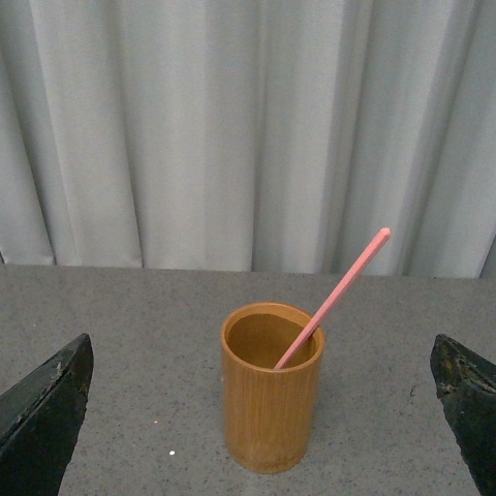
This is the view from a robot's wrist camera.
The distance between the lens and the cup at (x=267, y=402) is 31 cm.
The estimated length of the cup at (x=267, y=402) is 15 cm.
For the cup at (x=267, y=402), the width is 7 cm.
